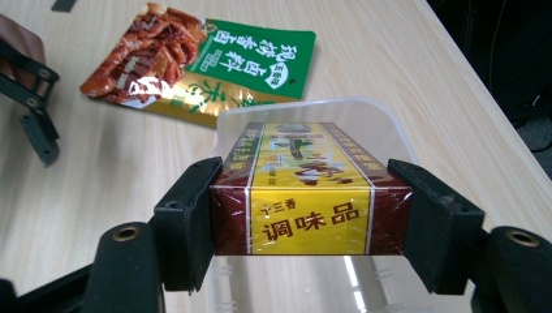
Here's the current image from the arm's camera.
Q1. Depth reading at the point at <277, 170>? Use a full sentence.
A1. Along the camera's viewing axis, the point at <277, 170> is 93 millimetres out.

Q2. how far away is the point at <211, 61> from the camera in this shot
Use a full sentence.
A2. From where the picture was taken, the point at <211, 61> is about 323 millimetres away.

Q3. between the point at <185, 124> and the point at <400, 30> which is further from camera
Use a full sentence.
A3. Of the two, the point at <185, 124> and the point at <400, 30>, the farther is the point at <400, 30>.

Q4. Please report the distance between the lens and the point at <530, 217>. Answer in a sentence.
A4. The camera's distance to the point at <530, 217> comes out to 278 millimetres.

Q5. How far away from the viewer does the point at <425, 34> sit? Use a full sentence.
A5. Along the camera's viewing axis, the point at <425, 34> is 403 millimetres out.

